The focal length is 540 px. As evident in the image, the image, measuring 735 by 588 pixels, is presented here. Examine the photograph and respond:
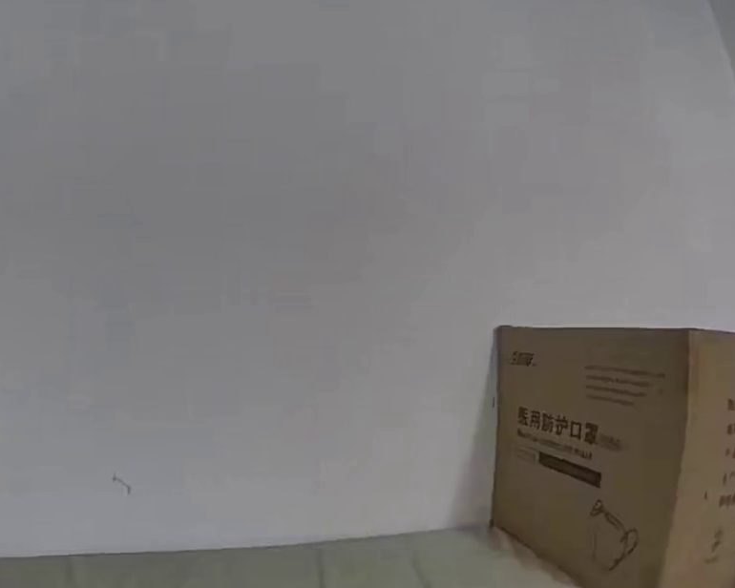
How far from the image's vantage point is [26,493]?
962mm

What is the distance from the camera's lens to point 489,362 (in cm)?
136.4

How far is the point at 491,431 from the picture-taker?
4.456 feet

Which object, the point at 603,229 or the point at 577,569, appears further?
the point at 603,229

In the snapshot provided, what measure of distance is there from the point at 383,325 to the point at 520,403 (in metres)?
0.379

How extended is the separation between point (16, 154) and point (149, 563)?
0.973 meters

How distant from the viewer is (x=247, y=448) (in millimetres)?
1145

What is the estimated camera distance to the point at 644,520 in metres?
0.869

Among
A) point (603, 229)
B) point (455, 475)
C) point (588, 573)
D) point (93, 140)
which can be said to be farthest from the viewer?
point (603, 229)

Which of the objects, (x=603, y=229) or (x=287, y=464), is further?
(x=603, y=229)

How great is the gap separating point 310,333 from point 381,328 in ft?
0.551

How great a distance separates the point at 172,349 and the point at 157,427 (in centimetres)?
17.4

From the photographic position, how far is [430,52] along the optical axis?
4.506 ft

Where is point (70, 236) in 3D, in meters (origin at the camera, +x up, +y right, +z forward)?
(0.150, -0.622, 1.056)

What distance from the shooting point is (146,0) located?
1167 millimetres

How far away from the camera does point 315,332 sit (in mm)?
1217

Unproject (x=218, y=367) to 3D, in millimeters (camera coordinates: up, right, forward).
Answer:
(-158, -320, 1138)

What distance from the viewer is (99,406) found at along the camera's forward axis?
1043 millimetres

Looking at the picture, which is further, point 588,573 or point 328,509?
point 328,509

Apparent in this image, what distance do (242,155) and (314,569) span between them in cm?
90.8

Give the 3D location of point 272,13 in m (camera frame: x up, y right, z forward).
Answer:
(0.701, -0.177, 1.260)

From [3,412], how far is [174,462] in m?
0.405

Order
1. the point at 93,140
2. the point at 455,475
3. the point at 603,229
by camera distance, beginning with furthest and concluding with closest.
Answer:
the point at 603,229 > the point at 455,475 > the point at 93,140
